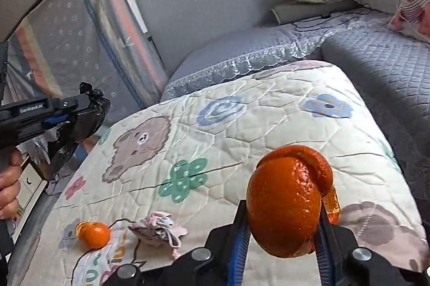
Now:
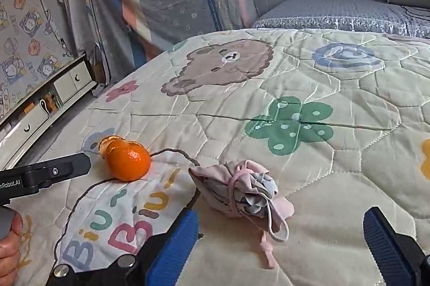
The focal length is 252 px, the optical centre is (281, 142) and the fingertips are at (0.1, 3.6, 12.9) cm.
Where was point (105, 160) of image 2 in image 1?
[82, 239]
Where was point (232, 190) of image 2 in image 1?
[150, 230]
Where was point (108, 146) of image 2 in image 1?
[80, 230]
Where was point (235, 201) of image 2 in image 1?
[153, 235]
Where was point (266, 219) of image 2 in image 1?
[168, 240]
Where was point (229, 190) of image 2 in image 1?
[149, 231]
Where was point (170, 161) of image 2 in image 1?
[121, 227]
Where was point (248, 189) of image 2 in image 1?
[155, 226]
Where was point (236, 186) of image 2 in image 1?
[151, 227]
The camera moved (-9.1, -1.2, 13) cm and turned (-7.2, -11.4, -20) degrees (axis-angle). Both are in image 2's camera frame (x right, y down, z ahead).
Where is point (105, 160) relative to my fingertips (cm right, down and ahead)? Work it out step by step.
Same point in image 1: (82, 239)
Lens distortion: too large to triangulate
Depth ≈ 23.6 cm
Right of the camera ≈ -20.2 cm
Down from the camera ≈ 2.0 cm
From the fingertips = (right, down, depth) - fingertips = (-20.2, 2.0, 23.6) - (0.1, 3.6, 12.9) = (-20.3, -1.6, 10.7) cm
Between the fingers? no
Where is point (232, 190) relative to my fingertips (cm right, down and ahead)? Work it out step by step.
Same point in image 1: (150, 230)
Lens distortion: too large to triangulate
Depth ≈ 16.7 cm
Right of the camera = (x - centre x) · depth / focal length = (232 - 281) · 16.7 / 252 = -3.2 cm
Down from the camera = (y - centre y) · depth / focal length = (190 - 142) · 16.7 / 252 = 3.2 cm
From the fingertips = (right, down, depth) - fingertips = (-3.2, 3.2, 16.7) - (0.1, 3.6, 12.9) = (-3.3, -0.4, 3.8) cm
Between the fingers? no
